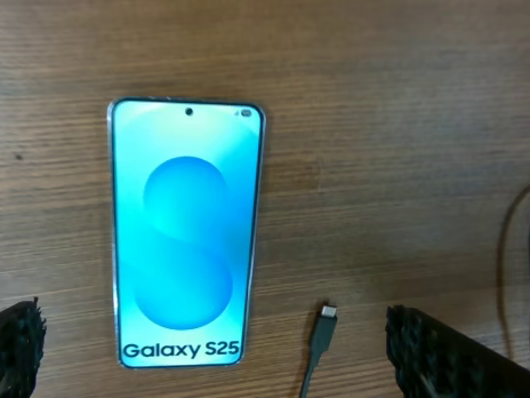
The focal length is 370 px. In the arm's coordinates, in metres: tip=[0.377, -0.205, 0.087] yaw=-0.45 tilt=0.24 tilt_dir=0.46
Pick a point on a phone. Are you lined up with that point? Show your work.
Phone: at (184, 142)
Spot straight below the gripper: (193, 212)
Error right in the picture ≈ -0.004 m
Error up in the picture ≈ 0.035 m
Picture right, in the arm's axes = (cos(yaw), sin(yaw)) = (cos(-0.45), sin(-0.45)) = (0.900, -0.435)
Picture up, in the arm's axes = (-sin(yaw), cos(yaw)) = (0.435, 0.900)
Move = error right * picture right + error up * picture up = -0.004 * (0.900, -0.435) + 0.035 * (0.435, 0.900) = (0.012, 0.033) m
New position = tip + move = (0.377, -0.205) + (0.012, 0.033) = (0.389, -0.172) m
Length of the move = sqrt(0.012^2 + 0.033^2) = 0.035 m
Lined up (within 0.02 m)? 0.035 >= 0.02, so no
